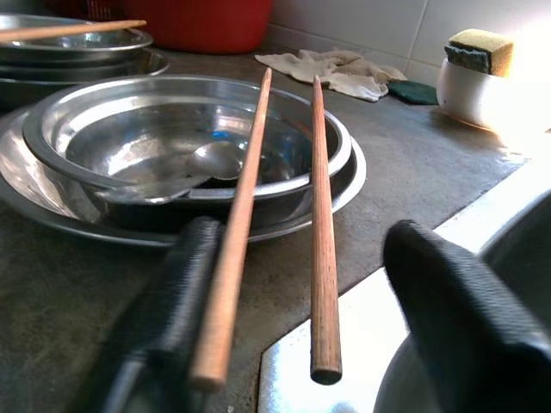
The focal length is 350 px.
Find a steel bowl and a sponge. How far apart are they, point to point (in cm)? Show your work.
Steel bowl: pixel (112, 133), depth ≈ 18.9 cm
Sponge: pixel (480, 51), depth ≈ 34.1 cm
Difference across the image ≈ 30.7 cm
Depth difference = 34.1 − 18.9 = 15.2 cm
Straight-line distance = √(difference across the image² + depth difference²) = √(30.7² + 15.2²) = 34.3 cm
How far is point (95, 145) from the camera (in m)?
0.178
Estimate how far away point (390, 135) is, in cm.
32.8
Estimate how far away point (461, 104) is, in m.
0.374
